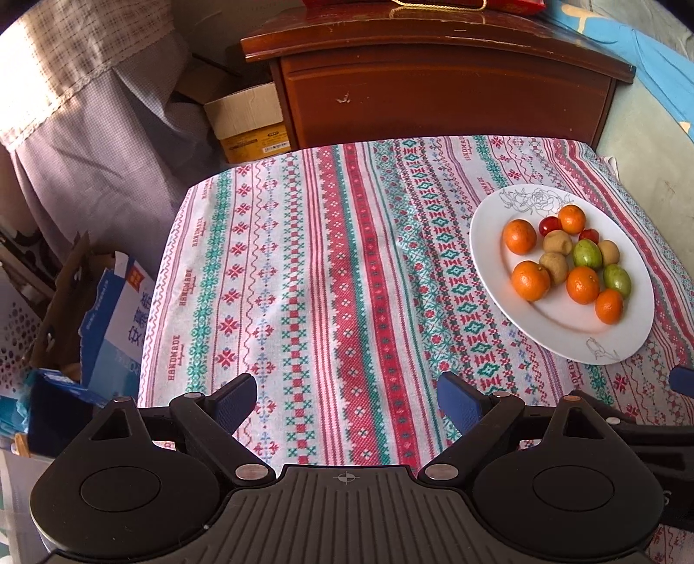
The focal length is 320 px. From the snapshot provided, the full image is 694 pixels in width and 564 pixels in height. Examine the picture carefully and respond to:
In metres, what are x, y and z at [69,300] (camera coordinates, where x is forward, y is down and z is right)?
(0.379, 0.001, -0.450)

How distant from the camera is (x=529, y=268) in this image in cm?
22.0

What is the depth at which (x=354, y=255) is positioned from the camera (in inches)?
10.95

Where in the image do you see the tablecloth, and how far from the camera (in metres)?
[347,259], 0.275 metres

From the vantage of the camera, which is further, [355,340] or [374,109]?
[374,109]

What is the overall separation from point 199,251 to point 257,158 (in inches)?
11.42

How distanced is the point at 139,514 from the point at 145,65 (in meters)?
0.528

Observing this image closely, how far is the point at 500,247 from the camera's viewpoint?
0.262m

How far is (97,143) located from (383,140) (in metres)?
0.412

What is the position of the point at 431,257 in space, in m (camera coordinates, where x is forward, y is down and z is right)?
(0.268, -0.035, 0.070)

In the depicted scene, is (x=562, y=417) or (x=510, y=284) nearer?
(x=562, y=417)

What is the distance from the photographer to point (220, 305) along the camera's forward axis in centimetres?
26.4

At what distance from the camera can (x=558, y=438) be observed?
0.064 metres

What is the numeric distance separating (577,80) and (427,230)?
0.308 metres

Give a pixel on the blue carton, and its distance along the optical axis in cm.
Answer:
(118,320), 40.9 cm

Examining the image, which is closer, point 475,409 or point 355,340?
point 475,409

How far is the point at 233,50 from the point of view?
21.28 inches

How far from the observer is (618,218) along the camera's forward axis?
0.279m

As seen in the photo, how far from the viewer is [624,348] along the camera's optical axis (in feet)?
0.628
